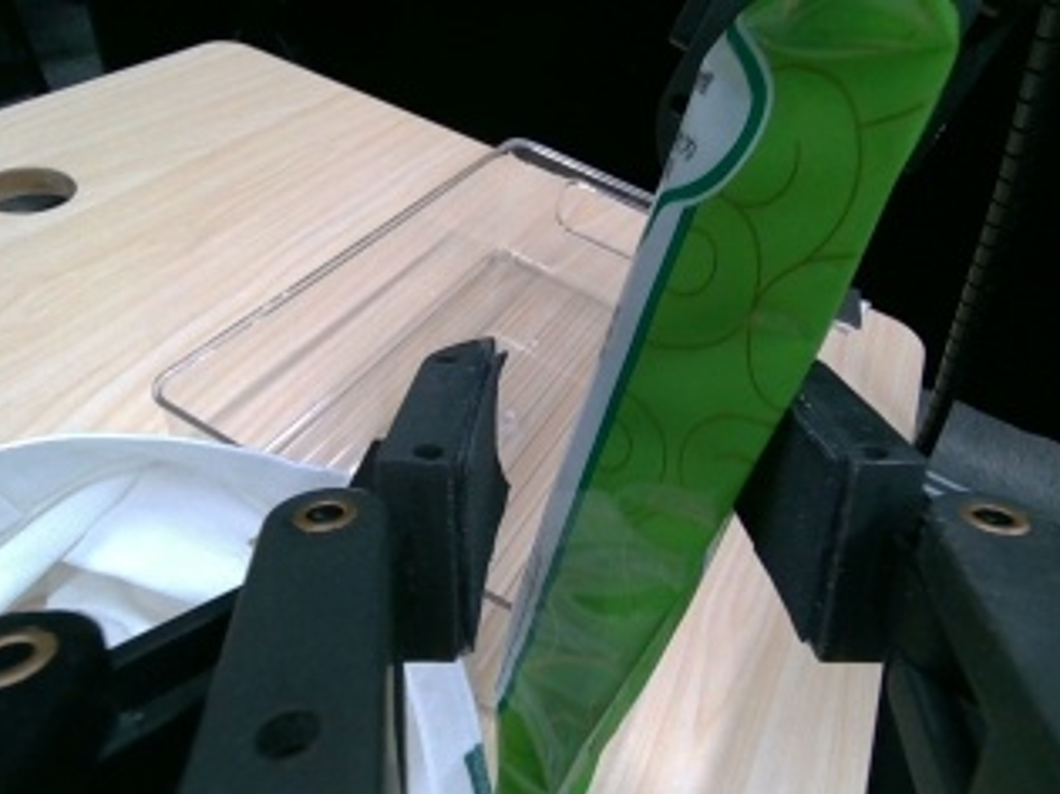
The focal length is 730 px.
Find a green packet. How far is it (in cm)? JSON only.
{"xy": [822, 75], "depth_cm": 7.3}
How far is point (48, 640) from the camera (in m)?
0.060
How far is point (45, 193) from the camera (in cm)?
42.0
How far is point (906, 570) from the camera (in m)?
0.079
